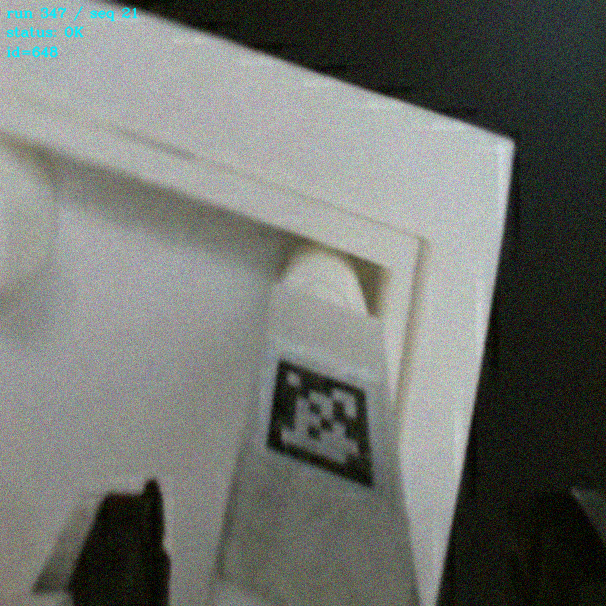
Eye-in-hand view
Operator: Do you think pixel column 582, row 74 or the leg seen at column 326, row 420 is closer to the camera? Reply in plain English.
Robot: Comparing pixel column 582, row 74 and the leg seen at column 326, row 420, the smaller distance from the camera belongs to the leg seen at column 326, row 420.
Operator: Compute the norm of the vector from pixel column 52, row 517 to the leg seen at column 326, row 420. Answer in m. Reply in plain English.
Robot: The distance of pixel column 52, row 517 from the leg seen at column 326, row 420 is about 0.139 m.
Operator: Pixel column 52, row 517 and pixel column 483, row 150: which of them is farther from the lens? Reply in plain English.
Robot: Comparing pixel column 52, row 517 with pixel column 483, row 150, the object at greater depth is pixel column 52, row 517.
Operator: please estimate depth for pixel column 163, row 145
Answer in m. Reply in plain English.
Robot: Pixel column 163, row 145 has a depth from the camera of 0.128 m.
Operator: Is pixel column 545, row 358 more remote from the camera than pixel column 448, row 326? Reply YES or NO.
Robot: YES
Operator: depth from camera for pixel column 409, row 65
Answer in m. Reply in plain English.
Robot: Along the camera's viewing axis, pixel column 409, row 65 is 0.149 m out.
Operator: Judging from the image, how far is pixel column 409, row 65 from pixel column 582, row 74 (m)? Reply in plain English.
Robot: Pixel column 582, row 74 lies at a distance from pixel column 409, row 65 of about 0.059 m.
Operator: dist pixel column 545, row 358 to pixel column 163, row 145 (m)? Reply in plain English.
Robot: A straight line from pixel column 545, row 358 to pixel column 163, row 145 would be 0.140 m long.
